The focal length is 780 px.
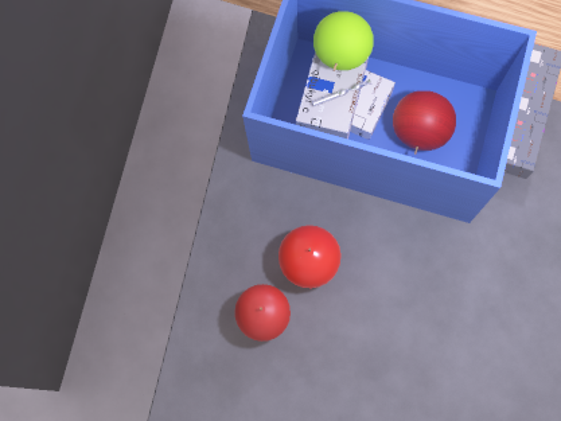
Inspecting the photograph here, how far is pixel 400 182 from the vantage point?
3.131 ft

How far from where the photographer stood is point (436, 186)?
0.927m

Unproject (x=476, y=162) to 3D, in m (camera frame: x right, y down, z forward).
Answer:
(0.263, -0.065, 1.048)

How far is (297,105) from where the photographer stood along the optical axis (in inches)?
42.36

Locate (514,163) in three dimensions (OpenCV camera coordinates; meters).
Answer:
(0.302, -0.061, 1.011)

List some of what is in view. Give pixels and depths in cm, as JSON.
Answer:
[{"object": "box", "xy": [533, 110], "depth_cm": 102.8}]

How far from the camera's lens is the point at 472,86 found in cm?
107.5

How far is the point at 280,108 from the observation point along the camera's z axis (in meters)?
1.076

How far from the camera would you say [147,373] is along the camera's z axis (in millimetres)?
1696

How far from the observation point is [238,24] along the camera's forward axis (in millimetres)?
1894

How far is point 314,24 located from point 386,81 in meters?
0.125

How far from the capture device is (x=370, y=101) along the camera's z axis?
1.043 metres
